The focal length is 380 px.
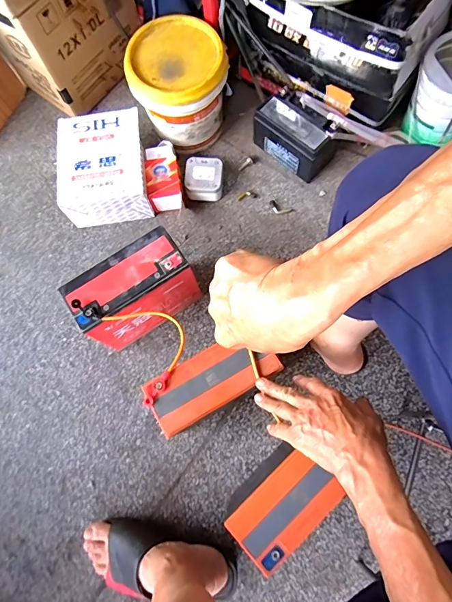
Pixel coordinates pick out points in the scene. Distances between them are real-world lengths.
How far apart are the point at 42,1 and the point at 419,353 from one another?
75.4cm

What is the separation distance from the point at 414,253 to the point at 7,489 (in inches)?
28.32

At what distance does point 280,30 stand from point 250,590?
0.914m

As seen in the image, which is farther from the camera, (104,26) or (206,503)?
(104,26)

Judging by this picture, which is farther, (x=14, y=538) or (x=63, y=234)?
(x=63, y=234)

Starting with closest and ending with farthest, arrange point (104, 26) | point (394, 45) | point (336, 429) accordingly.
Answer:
1. point (336, 429)
2. point (394, 45)
3. point (104, 26)

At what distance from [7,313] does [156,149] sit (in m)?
0.416

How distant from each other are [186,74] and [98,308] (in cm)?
41.9

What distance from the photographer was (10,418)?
0.672 metres

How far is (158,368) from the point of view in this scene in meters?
0.685

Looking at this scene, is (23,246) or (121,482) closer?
(121,482)

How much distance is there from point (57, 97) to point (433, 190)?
820 millimetres

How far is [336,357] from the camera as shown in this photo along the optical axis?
22.83 inches

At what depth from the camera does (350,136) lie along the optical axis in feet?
2.318

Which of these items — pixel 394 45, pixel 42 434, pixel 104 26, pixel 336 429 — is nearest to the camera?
pixel 336 429

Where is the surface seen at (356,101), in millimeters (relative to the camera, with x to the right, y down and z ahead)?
(239, -365, 704)

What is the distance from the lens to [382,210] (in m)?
0.222

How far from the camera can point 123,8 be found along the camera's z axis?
74.3cm

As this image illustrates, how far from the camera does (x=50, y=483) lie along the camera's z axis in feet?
2.092

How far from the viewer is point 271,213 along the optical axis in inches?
29.51

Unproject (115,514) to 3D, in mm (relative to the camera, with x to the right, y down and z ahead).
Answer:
(-178, 344, 621)

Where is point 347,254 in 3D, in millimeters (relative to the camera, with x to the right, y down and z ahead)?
(73, -28, 231)

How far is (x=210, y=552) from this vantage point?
54.2 cm
